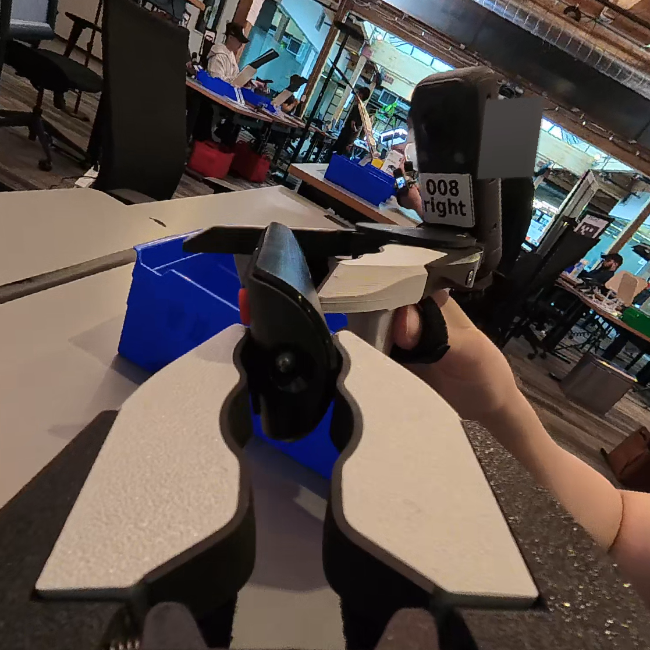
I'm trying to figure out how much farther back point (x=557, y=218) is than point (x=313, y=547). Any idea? About 1423 mm.
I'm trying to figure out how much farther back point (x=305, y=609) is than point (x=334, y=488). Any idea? About 202 mm.
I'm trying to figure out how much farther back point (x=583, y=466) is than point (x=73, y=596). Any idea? About 312 mm.
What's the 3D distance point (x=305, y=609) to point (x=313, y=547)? About 51 mm.
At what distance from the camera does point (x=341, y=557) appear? About 69 mm.
